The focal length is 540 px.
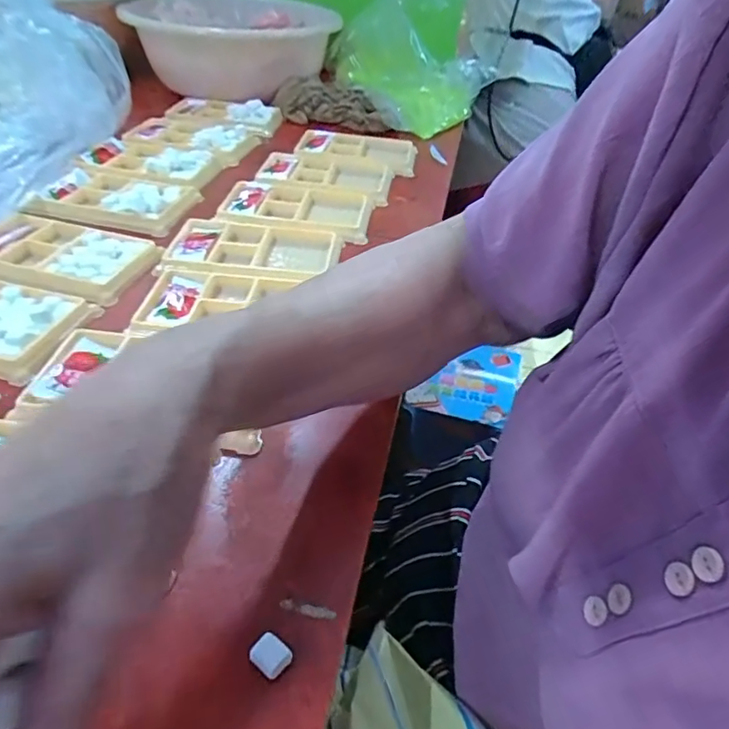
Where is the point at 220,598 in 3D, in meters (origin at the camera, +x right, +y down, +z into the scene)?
(-0.061, 0.100, 0.231)

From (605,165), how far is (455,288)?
0.089 meters

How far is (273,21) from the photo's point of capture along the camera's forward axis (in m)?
0.777

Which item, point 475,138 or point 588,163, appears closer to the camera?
point 588,163

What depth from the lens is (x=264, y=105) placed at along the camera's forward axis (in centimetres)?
67.1

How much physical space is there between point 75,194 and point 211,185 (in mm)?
122

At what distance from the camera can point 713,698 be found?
0.613 feet

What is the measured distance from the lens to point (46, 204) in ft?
1.516

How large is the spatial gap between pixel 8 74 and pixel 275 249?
0.377 meters

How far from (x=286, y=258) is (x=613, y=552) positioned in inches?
12.72

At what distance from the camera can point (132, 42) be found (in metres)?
0.699

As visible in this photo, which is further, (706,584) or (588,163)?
(588,163)

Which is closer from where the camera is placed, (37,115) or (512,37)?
(37,115)

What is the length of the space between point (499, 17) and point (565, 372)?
921mm

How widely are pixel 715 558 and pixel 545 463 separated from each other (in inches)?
3.13

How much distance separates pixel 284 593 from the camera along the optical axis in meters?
0.237

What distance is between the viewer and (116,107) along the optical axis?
0.591m

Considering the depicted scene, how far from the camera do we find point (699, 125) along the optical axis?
196 mm

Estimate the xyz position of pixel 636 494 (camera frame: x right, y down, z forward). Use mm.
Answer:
(113, 54, 222)

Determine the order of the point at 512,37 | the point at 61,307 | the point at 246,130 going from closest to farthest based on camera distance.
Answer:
the point at 61,307 → the point at 246,130 → the point at 512,37

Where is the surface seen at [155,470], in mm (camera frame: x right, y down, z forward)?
(-55, 28, 143)

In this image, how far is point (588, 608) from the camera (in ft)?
0.807

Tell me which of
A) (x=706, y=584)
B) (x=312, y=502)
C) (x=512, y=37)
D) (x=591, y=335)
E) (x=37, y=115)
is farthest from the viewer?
(x=512, y=37)
